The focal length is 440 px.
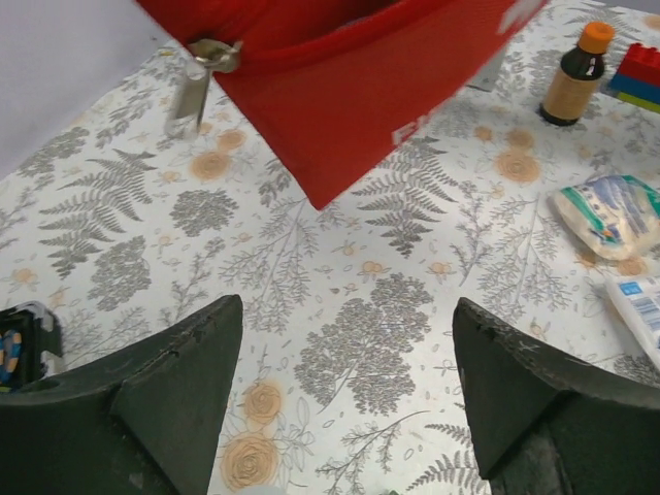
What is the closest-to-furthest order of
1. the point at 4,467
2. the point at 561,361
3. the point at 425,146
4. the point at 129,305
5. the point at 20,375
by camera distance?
the point at 4,467 < the point at 561,361 < the point at 20,375 < the point at 129,305 < the point at 425,146

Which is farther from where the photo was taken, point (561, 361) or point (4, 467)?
point (561, 361)

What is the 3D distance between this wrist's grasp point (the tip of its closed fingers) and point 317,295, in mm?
225

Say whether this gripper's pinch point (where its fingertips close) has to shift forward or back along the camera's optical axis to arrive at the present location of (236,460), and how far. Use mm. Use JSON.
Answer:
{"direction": "forward", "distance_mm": 155}

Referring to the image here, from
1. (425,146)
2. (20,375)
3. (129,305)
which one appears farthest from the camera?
(425,146)

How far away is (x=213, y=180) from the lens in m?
0.45

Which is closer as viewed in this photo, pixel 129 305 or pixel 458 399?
pixel 458 399

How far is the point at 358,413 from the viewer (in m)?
0.32

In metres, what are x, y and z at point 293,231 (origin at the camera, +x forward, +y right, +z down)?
(0.411, -0.033, -0.015)

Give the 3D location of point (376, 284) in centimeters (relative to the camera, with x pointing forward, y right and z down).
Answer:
(37.6, 4.0, 3.1)

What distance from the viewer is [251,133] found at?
487mm

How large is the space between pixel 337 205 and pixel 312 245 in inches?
2.03

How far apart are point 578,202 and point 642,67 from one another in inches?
8.14

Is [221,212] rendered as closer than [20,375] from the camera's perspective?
No

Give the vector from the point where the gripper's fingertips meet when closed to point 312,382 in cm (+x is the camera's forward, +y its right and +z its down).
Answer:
(18.4, -1.7, 8.1)

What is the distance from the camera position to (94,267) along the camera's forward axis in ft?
1.31

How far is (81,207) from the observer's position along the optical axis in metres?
0.44

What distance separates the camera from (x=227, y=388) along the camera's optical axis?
5.28 inches

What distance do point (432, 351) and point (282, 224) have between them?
0.18 m

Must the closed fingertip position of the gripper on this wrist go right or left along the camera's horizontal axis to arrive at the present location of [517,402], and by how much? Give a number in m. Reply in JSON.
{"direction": "right", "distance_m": 0.034}

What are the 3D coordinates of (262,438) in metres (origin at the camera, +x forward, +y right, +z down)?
(0.312, -0.047, 0.135)

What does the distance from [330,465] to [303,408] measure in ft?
0.14

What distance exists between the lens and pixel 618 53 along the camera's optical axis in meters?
0.55

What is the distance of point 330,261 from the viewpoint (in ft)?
1.28

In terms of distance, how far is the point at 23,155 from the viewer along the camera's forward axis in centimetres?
48.2

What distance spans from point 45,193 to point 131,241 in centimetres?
11.7

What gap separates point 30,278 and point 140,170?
142 mm
